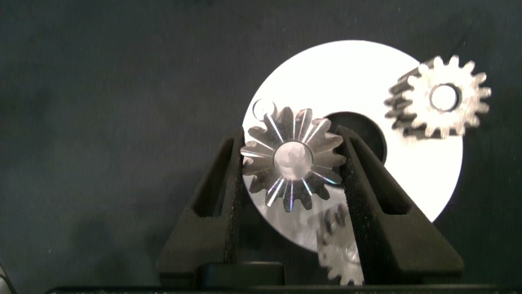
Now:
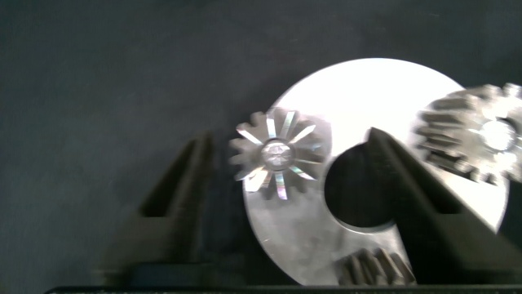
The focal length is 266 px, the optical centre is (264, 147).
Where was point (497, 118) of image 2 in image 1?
[441, 84]
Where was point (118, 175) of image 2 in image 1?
[135, 143]
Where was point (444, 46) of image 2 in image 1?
[408, 34]
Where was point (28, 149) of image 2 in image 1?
[64, 120]
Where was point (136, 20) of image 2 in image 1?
[158, 15]
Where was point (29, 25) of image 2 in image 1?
[74, 21]
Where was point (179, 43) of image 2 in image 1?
[190, 33]
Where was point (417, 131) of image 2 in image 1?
[384, 102]
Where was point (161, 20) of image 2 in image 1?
[178, 15]
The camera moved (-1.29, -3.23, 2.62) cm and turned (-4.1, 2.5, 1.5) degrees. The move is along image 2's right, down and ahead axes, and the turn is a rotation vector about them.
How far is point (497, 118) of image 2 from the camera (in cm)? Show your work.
In image 1: (441, 84)
Lens distortion: small
Without the rotation = (441, 84) rotated by (4.1, -2.5, -1.5) degrees = (426, 61)
Shift in x = 426 - 497 = -71 px
Pixels from centre = 426 - 264 = 162 px
Depth = (focal length * move right - pixels from centre * move ahead) / shift = (266 * (-1.29) - 162 * 2.62) / (-71) = (-343.14 - 424.44) / (-71) = -767.58 / (-71) = 10.8 cm
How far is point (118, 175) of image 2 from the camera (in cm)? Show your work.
In image 1: (135, 143)
Lens distortion: small
Without the rotation = (135, 143) rotated by (4.1, -2.5, -1.5) degrees = (120, 127)
Shift in y = 127 - 175 = -48 px
Pixels from centre = 127 - 147 = -20 px
Depth = (focal length * move down - pixels from centre * move ahead) / shift = (266 * (-3.23) - (-20) * 2.62) / (-48) = (-859.18 - (-52.4)) / (-48) = -806.78 / (-48) = 16.8 cm
